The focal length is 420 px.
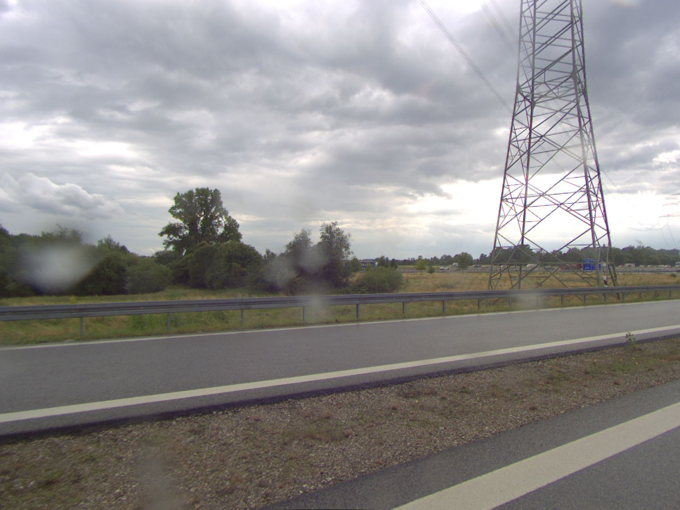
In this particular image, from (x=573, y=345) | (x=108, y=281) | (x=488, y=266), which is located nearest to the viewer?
(x=573, y=345)

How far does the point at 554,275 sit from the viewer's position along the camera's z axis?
39.7 m

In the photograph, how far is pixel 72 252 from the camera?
59.6 meters

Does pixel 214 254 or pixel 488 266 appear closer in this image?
pixel 488 266

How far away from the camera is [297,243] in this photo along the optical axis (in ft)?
200

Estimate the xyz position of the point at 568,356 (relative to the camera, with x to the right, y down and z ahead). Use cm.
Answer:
(387, 166, 721)

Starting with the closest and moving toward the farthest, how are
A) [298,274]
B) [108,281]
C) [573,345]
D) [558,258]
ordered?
1. [573,345]
2. [558,258]
3. [298,274]
4. [108,281]

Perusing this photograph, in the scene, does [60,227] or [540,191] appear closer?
[540,191]

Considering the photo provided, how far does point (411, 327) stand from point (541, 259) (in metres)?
35.1

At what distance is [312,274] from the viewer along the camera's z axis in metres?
57.7

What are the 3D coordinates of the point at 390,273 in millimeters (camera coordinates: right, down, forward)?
(6825, 2488, 57059)

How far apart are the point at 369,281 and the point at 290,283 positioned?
10.7 m

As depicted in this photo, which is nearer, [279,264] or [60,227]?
[279,264]

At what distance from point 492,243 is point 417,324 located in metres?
35.6

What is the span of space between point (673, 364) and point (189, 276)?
2950 inches

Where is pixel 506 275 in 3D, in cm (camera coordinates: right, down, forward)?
(1672, 202, 4275)

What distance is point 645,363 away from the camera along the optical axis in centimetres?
660

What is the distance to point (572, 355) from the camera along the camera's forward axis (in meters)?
7.32

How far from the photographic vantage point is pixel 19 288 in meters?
58.0

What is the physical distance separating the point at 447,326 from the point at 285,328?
14.7 feet

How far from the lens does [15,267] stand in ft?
189

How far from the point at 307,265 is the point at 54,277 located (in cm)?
3666

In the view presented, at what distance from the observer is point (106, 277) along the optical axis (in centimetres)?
5921
